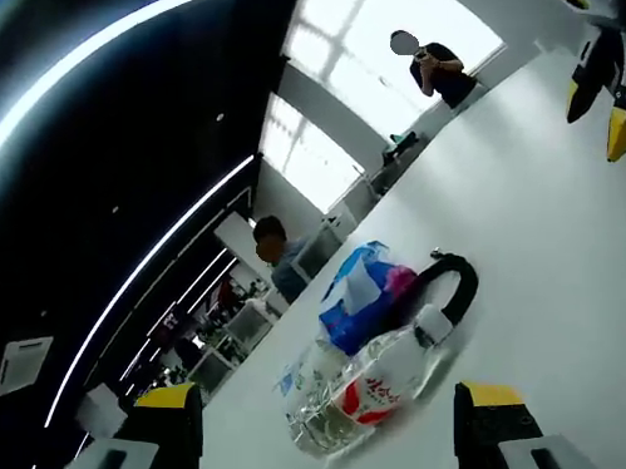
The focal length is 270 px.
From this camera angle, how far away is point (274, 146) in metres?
4.582

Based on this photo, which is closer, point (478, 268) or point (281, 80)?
point (478, 268)

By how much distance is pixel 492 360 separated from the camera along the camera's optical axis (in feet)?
0.484

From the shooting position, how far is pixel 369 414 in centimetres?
17.7

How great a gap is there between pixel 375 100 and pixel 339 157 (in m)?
1.243

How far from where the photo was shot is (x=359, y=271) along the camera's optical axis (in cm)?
32.7

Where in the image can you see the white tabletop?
(566, 286)

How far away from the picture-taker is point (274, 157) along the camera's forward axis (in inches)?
192.24

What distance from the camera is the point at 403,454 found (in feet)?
0.458

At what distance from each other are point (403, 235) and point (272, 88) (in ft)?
11.685

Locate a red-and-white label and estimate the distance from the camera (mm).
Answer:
[356,395], 182 mm

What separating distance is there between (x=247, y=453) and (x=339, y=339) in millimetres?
271

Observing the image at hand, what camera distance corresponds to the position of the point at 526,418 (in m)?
0.050

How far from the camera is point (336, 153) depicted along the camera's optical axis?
141.49 inches

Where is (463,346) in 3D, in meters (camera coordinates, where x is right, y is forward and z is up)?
(0.129, 0.186, -0.094)

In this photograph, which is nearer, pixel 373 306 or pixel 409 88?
pixel 373 306

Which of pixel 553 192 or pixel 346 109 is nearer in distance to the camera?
pixel 553 192

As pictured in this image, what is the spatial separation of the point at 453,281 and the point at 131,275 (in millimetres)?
4630

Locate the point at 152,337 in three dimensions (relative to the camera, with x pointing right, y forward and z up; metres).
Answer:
(-2.139, 2.821, -1.269)
